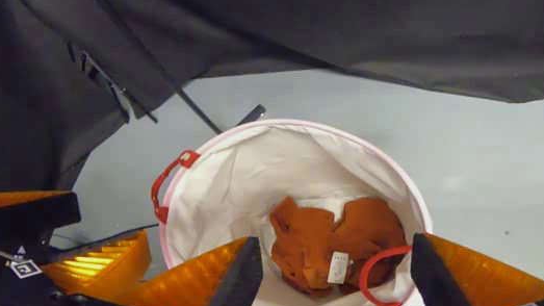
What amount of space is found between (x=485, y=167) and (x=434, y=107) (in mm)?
274

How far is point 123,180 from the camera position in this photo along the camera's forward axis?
1.22 meters

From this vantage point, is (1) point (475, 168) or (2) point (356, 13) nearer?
(2) point (356, 13)

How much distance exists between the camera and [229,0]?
29.04 inches

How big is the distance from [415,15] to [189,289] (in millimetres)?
786

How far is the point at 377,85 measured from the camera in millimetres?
1047

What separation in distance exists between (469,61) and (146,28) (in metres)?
0.97

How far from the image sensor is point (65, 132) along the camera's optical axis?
1241 millimetres

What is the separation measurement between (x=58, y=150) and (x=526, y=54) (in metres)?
1.75

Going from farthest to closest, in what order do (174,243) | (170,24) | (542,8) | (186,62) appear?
1. (186,62)
2. (170,24)
3. (542,8)
4. (174,243)

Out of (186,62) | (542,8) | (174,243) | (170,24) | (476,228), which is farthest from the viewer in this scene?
(186,62)

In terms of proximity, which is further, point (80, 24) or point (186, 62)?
point (186, 62)

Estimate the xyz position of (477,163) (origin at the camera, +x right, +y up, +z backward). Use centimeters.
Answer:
(58.8, -5.9, -83.3)

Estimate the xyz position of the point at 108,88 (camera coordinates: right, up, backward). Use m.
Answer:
(-0.647, 0.248, -1.168)

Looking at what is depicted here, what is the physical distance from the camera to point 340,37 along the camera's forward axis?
81.3 centimetres

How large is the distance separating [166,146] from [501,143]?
1158mm

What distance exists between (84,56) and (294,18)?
74.7cm

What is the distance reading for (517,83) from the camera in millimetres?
809

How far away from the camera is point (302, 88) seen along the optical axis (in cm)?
113.5

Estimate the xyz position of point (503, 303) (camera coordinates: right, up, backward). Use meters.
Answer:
(0.068, -0.059, -0.076)

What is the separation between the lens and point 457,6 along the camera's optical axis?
602 millimetres

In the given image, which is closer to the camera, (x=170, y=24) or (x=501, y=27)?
(x=501, y=27)

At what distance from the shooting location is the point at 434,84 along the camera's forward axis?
926 mm
